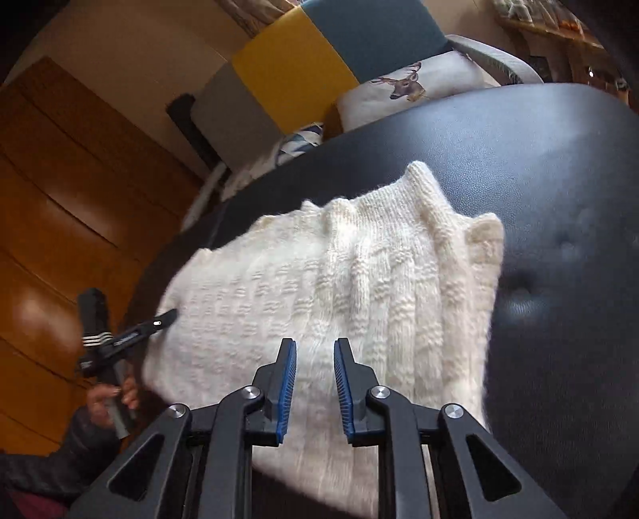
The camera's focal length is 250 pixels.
Operator: For this image, determine the depth of the spot at (207,119). Use cm. Format: JSON
Robot: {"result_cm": 89}
Operator: Please identify which of the spot at (400,426) and the spot at (485,382) is nearest the camera. Format: JSON
Robot: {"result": "spot at (400,426)"}
Operator: please estimate depth for the spot at (296,159)
Use cm. Format: JSON
Robot: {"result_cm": 44}
Operator: Quick one: depth of the spot at (280,174)? Use cm. Format: JSON
Robot: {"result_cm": 45}
Operator: So how far away from us is the spot at (379,75) in this picture? Use cm. Format: JSON
Robot: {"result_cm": 59}
Operator: Can you tell how far the spot at (252,315) is from the camera? Use cm. Format: JSON
Robot: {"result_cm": 22}
